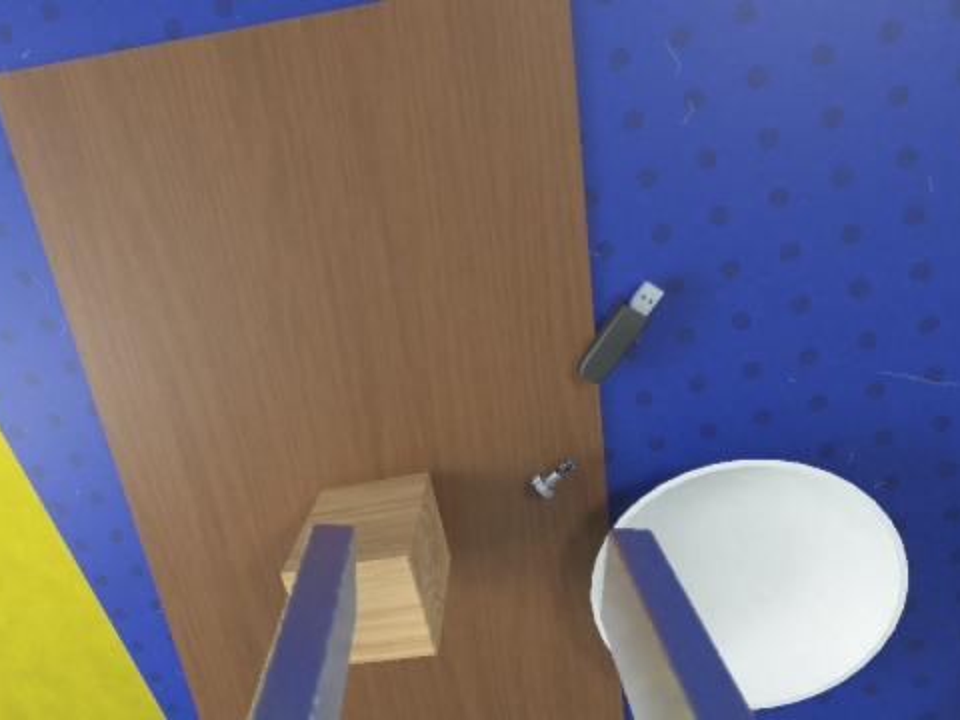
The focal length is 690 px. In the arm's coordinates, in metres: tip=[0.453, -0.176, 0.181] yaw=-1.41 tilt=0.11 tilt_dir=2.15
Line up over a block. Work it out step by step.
Block: at (389, 565)
Spot straight below the gripper: (495, 334)
Error right in the picture ≈ -0.038 m
Error up in the picture ≈ -0.076 m
Picture right, in the arm's axes = (cos(yaw), sin(yaw)) = (cos(-1.41), sin(-1.41)) = (0.160, -0.987)
Picture up, in the arm's axes = (-sin(yaw), cos(yaw)) = (0.987, 0.160)
Move = error right × picture right + error up × picture up = -0.038 × (0.160, -0.987) + (-0.076) × (0.987, 0.160) = (-0.081, 0.025) m
Goal = tip + move = (0.453, -0.176) + (-0.081, 0.025) = (0.372, -0.151) m
Distance to move = √((-0.081)² + 0.025²) = 0.085 m
Lined up before moving (within 0.02 m)? 0.085 ≥ 0.02, so no
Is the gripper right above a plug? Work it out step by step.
Plug: at (619, 335)
Spot straight below the gripper: (495, 334)
Error right in the picture ≈ 0.051 m
Error up in the picture ≈ 0.005 m
Picture right, in the arm's axes = (cos(yaw), sin(yaw)) = (cos(-1.41), sin(-1.41)) = (0.160, -0.987)
Picture up, in the arm's axes = (-sin(yaw), cos(yaw)) = (0.987, 0.160)
Move = error right × picture right + error up × picture up = 0.051 × (0.160, -0.987) + 0.005 × (0.987, 0.160) = (0.013, -0.050) m
Goal = tip + move = (0.453, -0.176) + (0.013, -0.050) = (0.466, -0.226) m
Distance to move = √(0.013² + (-0.050)²) = 0.052 m
Lined up (within 0.02 m)? 0.052 ≥ 0.02, so no
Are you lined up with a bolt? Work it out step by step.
Bolt: at (549, 481)
Spot straight below the gripper: (495, 334)
Error right in the picture ≈ 0.028 m
Error up in the picture ≈ -0.067 m
Picture right, in the arm's axes = (cos(yaw), sin(yaw)) = (cos(-1.41), sin(-1.41)) = (0.160, -0.987)
Picture up, in the arm's axes = (-sin(yaw), cos(yaw)) = (0.987, 0.160)
Move = error right × picture right + error up × picture up = 0.028 × (0.160, -0.987) + (-0.067) × (0.987, 0.160) = (-0.062, -0.038) m
Goal = tip + move = (0.453, -0.176) + (-0.062, -0.038) = (0.391, -0.214) m
Distance to move = √((-0.062)² + (-0.038)²) = 0.073 m
Lined up (within 0.02 m)? 0.073 ≥ 0.02, so no
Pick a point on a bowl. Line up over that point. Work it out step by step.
Bowl: at (777, 571)
Spot straight below the gripper: (495, 334)
Error right in the picture ≈ 0.136 m
Error up in the picture ≈ -0.110 m
Picture right, in the arm's axes = (cos(yaw), sin(yaw)) = (cos(-1.41), sin(-1.41)) = (0.160, -0.987)
Picture up, in the arm's axes = (-sin(yaw), cos(yaw)) = (0.987, 0.160)
Move = error right × picture right + error up × picture up = 0.136 × (0.160, -0.987) + (-0.110) × (0.987, 0.160) = (-0.087, -0.152) m
Goal = tip + move = (0.453, -0.176) + (-0.087, -0.152) = (0.366, -0.328) m
Distance to move = √((-0.087)² + (-0.152)²) = 0.175 m
Lined up before moving (within 0.02 m)? 0.175 ≥ 0.02, so no
